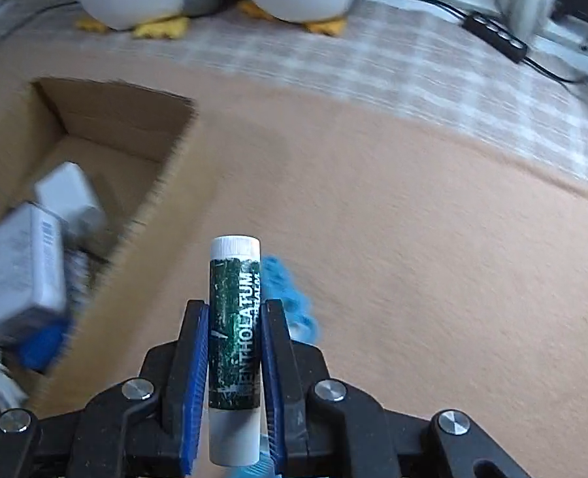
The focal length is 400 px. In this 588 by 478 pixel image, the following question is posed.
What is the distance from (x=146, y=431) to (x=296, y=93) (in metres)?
0.27

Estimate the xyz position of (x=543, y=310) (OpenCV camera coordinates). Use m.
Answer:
(0.149, 0.044, 0.204)

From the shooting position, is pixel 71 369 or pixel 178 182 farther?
pixel 178 182

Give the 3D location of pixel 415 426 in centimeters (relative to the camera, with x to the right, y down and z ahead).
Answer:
(2.6, 3.9, 7.5)

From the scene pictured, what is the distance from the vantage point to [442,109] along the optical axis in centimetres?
27.6

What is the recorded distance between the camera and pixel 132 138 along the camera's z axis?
25.8 cm

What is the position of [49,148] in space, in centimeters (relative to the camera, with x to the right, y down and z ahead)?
(-19.8, -7.3, 27.9)

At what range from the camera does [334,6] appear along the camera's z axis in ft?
0.97

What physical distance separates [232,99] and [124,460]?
0.907 ft

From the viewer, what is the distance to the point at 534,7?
27.2 centimetres

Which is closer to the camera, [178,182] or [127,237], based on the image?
[127,237]

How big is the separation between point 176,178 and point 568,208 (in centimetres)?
25.1

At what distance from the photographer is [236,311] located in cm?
11.0

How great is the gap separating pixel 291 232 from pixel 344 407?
16.9 centimetres

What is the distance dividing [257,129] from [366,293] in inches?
5.41

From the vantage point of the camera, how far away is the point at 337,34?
320 mm

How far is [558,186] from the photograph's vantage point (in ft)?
0.78

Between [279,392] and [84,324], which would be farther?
[84,324]

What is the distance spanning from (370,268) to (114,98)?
0.19 meters

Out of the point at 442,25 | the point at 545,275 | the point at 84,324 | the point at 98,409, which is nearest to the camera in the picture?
the point at 98,409

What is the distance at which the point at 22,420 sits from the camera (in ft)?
0.19

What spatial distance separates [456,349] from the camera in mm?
201

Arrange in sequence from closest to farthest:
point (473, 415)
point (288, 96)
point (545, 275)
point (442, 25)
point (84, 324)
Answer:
point (84, 324) < point (473, 415) < point (545, 275) < point (288, 96) < point (442, 25)
